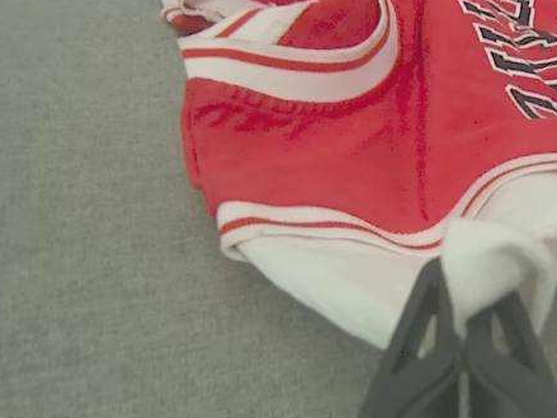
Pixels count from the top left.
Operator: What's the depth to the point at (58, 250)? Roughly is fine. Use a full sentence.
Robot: Relative to the camera, the point at (58, 250) sits at a depth of 9in.
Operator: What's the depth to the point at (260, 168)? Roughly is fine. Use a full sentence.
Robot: Relative to the camera, the point at (260, 168) sits at a depth of 9in.
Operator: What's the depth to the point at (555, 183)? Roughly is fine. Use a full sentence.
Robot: Relative to the camera, the point at (555, 183) sits at a depth of 7in.
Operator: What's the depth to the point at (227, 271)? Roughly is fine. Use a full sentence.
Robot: Relative to the camera, the point at (227, 271) sits at a depth of 8in.
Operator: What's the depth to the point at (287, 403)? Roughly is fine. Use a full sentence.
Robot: Relative to the camera, the point at (287, 403) sits at a depth of 7in.
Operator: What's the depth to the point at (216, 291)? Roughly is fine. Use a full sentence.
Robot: Relative to the camera, the point at (216, 291) sits at a depth of 8in.
